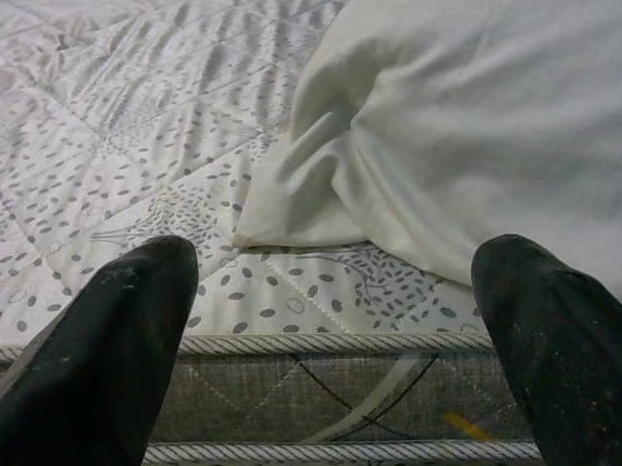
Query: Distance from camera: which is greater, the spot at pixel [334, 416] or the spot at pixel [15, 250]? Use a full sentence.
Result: Looking at the spot at pixel [334, 416] and the spot at pixel [15, 250], the one further back is the spot at pixel [15, 250].
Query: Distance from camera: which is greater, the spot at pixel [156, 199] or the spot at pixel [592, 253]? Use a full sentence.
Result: Looking at the spot at pixel [156, 199] and the spot at pixel [592, 253], the one further back is the spot at pixel [156, 199].
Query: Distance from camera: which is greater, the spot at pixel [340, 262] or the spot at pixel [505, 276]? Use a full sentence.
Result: Looking at the spot at pixel [340, 262] and the spot at pixel [505, 276], the one further back is the spot at pixel [340, 262].
